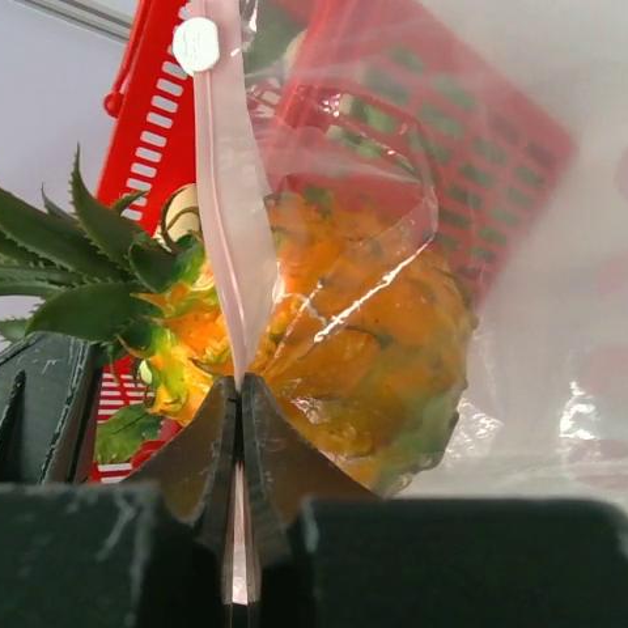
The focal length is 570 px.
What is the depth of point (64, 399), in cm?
19.9
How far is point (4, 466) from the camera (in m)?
0.203
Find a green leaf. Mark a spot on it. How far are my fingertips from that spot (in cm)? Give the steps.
Where the fingertips would meet: pixel (241, 386), depth: about 14.9 cm
Green leaf: pixel (131, 428), depth: about 51.7 cm
Forward = object depth - fingertip depth = 51.7 - 14.9 = 36.8 cm
Right of the fingertips: about -10.4 cm
Down from the fingertips: about 8.2 cm
Distance = sqrt(forward^2 + right^2 + down^2) = sqrt(36.8^2 + (-10.4)^2 + 8.2^2) = 39.1 cm
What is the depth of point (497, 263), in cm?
37.4
